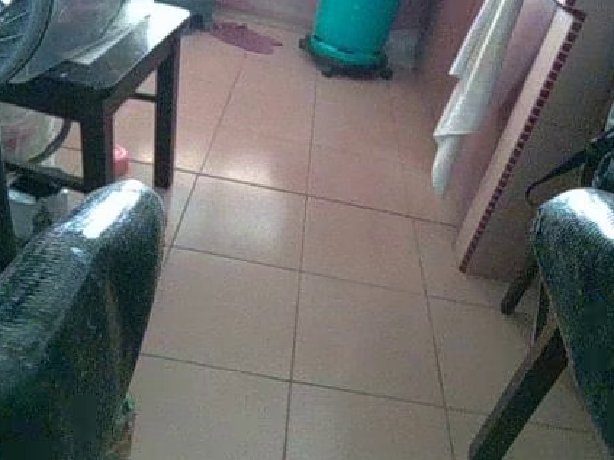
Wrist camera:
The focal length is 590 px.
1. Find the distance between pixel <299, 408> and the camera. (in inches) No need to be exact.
Pixel <299, 408> sits 38in from the camera.
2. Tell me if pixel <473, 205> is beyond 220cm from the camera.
No
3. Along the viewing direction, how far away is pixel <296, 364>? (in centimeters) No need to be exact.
From the viewpoint of this photo, pixel <296, 364> is 103cm away.
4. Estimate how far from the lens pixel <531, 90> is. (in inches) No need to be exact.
Pixel <531, 90> appears at a camera distance of 43in.
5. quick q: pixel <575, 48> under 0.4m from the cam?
No
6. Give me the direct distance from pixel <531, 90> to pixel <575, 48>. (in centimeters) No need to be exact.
Pixel <531, 90> and pixel <575, 48> are 11cm apart.
